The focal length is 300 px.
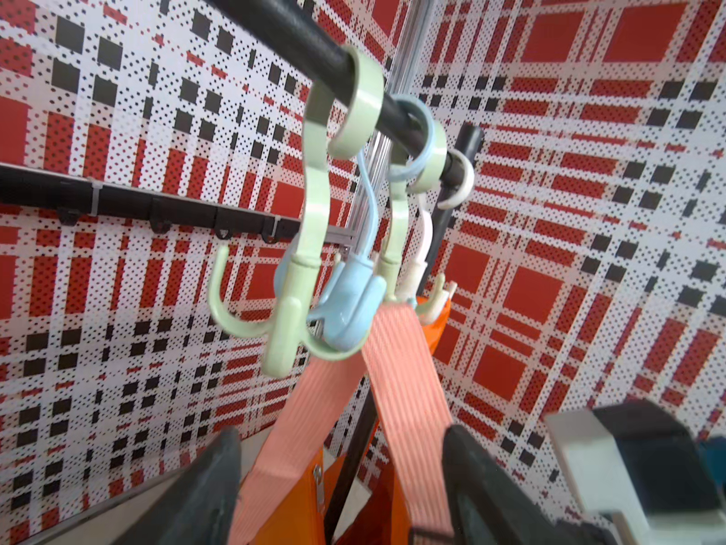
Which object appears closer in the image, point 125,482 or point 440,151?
point 440,151

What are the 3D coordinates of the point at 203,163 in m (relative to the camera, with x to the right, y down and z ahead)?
(-0.214, -0.137, 0.393)

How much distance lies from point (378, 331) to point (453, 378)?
47.4 centimetres

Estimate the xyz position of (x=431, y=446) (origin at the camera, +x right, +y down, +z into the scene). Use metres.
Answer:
(0.037, 0.089, 0.172)

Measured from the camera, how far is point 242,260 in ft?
1.659

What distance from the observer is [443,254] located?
0.610 m

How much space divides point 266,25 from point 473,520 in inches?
5.68

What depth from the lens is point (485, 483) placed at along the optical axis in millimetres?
70

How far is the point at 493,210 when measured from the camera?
0.563m

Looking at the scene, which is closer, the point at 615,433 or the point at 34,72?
the point at 615,433

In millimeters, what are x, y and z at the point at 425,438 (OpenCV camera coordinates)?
(34, 86, 173)

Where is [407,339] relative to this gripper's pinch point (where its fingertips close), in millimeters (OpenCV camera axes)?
(32, -14, 84)

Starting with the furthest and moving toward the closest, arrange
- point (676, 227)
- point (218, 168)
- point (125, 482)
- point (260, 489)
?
point (125, 482) → point (676, 227) → point (218, 168) → point (260, 489)

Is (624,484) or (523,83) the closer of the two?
(624,484)

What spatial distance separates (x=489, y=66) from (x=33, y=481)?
3.046ft

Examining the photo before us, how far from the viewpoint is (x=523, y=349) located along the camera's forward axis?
53.8cm

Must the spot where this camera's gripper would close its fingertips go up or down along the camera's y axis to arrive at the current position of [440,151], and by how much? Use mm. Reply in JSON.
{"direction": "up", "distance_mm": 112}

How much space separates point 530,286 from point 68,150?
25.14 inches

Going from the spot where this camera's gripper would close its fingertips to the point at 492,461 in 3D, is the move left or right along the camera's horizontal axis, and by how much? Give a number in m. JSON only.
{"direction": "right", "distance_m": 0.038}

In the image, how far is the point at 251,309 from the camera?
1.859ft

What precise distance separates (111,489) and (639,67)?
1.000 metres

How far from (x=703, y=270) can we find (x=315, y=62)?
561 millimetres

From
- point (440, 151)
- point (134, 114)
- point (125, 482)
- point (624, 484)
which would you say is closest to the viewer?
point (624, 484)

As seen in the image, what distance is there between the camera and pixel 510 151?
0.548 m

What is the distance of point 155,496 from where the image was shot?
1.581ft

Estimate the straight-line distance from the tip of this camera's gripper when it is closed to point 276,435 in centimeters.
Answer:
14.2

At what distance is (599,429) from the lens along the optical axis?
0.134m
